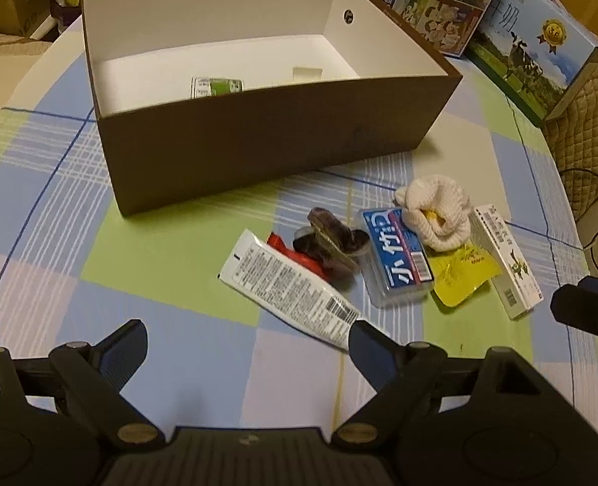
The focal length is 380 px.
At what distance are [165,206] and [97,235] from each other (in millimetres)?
65

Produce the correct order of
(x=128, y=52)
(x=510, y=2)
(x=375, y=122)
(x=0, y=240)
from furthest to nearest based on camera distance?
(x=510, y=2), (x=128, y=52), (x=375, y=122), (x=0, y=240)

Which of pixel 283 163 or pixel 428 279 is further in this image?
pixel 283 163

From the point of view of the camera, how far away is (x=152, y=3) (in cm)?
34.7

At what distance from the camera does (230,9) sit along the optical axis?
40.7 centimetres

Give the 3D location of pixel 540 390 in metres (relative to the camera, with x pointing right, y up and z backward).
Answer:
(0.059, -0.035, -0.071)

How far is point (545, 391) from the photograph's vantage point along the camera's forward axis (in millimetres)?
70

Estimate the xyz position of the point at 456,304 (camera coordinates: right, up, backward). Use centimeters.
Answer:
(14.5, -5.5, -31.8)

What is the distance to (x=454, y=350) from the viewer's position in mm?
315

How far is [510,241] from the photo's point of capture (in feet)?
1.21

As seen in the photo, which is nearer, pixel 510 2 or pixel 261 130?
pixel 261 130

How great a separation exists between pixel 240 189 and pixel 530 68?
0.56 meters

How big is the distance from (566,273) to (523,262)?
0.425 ft

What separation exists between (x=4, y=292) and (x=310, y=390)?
0.845 feet

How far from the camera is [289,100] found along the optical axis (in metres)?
0.26

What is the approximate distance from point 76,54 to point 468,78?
24.48 inches

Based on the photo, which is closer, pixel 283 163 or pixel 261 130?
pixel 261 130

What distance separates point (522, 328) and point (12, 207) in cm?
52.4

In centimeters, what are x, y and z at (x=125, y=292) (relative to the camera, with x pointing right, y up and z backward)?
(-13.3, -3.9, -26.7)

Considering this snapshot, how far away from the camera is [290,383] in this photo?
10.47 inches

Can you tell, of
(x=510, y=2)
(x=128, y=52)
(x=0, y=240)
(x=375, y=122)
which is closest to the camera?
(x=0, y=240)

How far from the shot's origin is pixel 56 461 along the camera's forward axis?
0.04 metres

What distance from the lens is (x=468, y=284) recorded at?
322 mm
